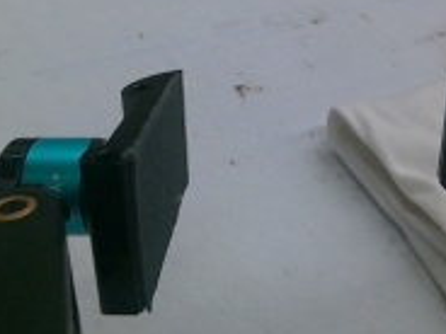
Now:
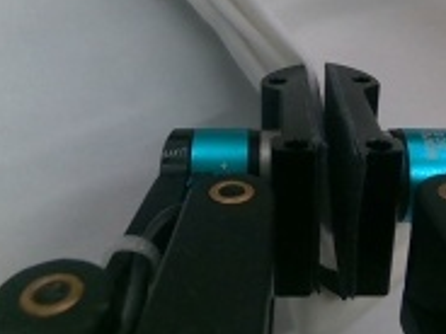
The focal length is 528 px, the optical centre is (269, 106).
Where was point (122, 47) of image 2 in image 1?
out of view
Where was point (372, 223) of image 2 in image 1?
on the gripper
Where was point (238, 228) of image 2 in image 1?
on the gripper
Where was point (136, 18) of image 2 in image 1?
[432, 322]
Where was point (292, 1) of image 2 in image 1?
out of view
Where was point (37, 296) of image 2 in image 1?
on the gripper
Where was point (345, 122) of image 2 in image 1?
on the gripper
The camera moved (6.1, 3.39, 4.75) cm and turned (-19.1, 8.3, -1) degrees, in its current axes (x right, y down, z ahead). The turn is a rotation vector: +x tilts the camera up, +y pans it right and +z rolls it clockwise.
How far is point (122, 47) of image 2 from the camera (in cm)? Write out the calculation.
Same point in image 1: out of view, so can't triangulate
Depth ~ 13.4 cm
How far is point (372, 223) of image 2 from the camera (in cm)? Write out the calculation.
Same point in image 1: it moves with the camera, so can't triangulate
Depth ~ 8.3 cm
